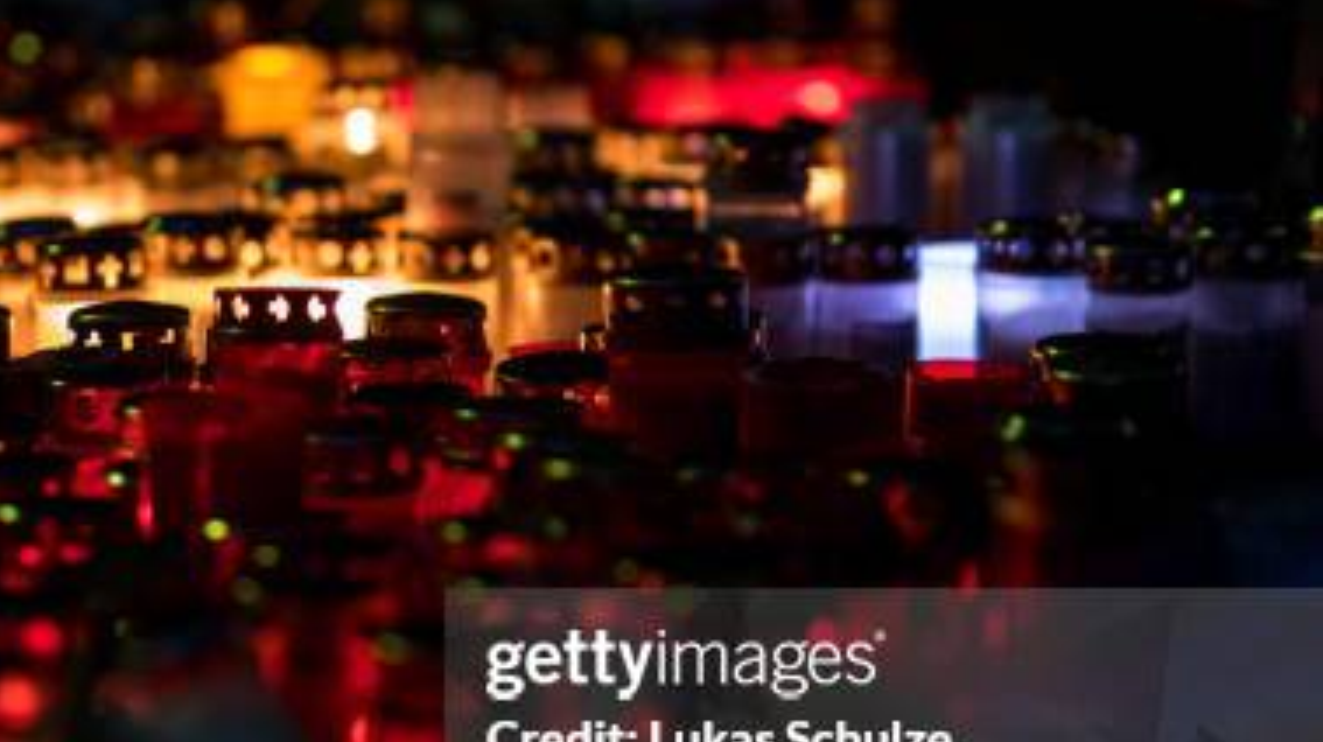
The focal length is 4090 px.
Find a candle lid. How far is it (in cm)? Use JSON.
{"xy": [677, 306], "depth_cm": 189.3}
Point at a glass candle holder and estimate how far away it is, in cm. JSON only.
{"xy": [1247, 334], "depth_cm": 198.8}
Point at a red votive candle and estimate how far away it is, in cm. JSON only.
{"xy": [820, 411], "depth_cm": 176.7}
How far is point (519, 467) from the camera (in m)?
1.645
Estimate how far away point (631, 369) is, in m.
1.881
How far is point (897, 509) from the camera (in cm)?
165.7
